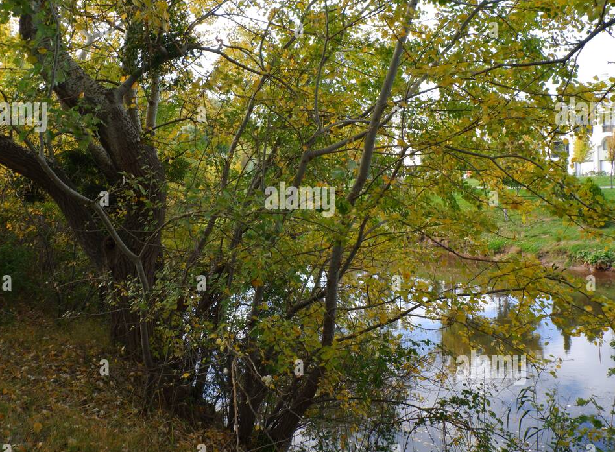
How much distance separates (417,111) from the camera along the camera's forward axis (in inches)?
196

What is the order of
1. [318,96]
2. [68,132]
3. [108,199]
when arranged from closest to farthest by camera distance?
[68,132] → [318,96] → [108,199]

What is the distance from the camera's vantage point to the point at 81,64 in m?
6.49

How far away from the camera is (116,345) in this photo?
7099mm

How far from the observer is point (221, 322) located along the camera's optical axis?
4748 mm

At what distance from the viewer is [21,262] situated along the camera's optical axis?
27.6 feet

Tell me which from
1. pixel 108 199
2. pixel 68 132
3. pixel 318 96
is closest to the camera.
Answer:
pixel 68 132

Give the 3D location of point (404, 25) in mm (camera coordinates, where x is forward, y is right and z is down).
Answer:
(3728, 685, -1417)

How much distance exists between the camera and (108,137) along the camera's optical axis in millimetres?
6176

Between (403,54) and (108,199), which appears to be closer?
(403,54)

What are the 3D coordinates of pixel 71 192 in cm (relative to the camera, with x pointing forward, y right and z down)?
(393, -178, -25)

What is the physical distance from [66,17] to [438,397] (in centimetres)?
556

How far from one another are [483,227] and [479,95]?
42.8 inches

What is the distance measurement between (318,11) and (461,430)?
425 centimetres

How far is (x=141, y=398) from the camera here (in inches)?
234

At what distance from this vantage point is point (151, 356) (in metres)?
5.89

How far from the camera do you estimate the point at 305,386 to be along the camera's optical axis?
517 cm

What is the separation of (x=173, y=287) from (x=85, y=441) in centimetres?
157

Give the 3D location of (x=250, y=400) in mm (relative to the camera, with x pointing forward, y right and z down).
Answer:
(5417, -596, 1810)

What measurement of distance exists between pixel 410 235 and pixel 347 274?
47.8 inches

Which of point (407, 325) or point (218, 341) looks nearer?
point (218, 341)

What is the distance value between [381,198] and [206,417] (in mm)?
3732

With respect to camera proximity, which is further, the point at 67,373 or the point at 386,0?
the point at 67,373
